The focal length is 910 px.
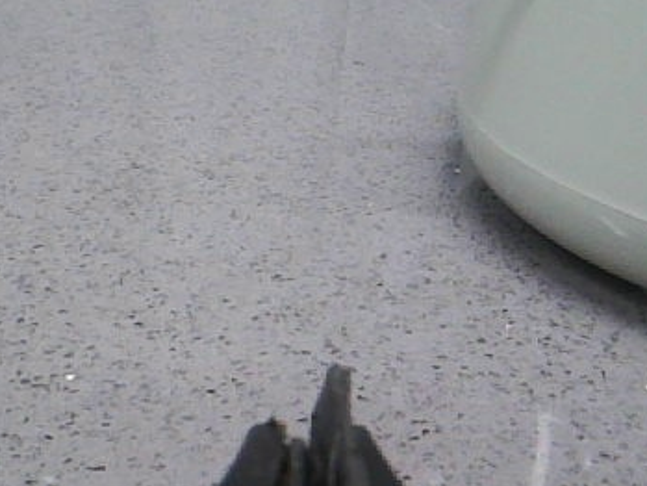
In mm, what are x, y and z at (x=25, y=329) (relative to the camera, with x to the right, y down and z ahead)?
(-83, 24, 251)

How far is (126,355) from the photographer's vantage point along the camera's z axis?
0.802ft

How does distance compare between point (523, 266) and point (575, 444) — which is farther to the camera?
point (523, 266)

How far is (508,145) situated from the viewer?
29.9cm

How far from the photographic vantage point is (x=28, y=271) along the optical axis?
0.913ft

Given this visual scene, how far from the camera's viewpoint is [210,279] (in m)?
0.285

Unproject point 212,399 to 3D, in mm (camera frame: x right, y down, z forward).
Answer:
(-28, 40, 230)

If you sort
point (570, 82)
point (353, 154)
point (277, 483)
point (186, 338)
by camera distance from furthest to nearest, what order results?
point (353, 154)
point (570, 82)
point (186, 338)
point (277, 483)

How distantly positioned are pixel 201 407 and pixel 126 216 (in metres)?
0.112

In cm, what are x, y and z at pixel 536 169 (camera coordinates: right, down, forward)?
(6.7, -2.3, 28.9)

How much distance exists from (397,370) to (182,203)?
121 millimetres

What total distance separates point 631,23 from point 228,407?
15.2 cm

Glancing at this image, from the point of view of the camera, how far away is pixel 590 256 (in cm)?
29.4

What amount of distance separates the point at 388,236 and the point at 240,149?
92 mm

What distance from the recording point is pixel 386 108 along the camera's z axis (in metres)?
0.452

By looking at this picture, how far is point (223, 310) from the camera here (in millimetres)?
269

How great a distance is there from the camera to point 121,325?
0.844 feet

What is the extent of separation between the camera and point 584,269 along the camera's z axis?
0.314m

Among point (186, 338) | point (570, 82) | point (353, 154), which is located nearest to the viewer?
point (186, 338)

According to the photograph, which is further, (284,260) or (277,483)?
(284,260)

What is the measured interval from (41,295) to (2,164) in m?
0.100

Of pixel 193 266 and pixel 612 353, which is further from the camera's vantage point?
pixel 193 266
